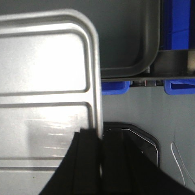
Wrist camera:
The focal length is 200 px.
the tray at pixel column 29, row 73 depth estimate = 0.131 meters
Distance (the spot at column 79, row 36, the tray at pixel column 29, row 73) = 0.040 meters
measured depth of the spot at column 132, row 159 = 0.083 meters
line length the spot at column 146, row 107 to the spot at column 7, row 167 = 0.904 meters
farther from lens, the spot at column 33, row 179 or the spot at column 106, row 58 = the spot at column 106, row 58
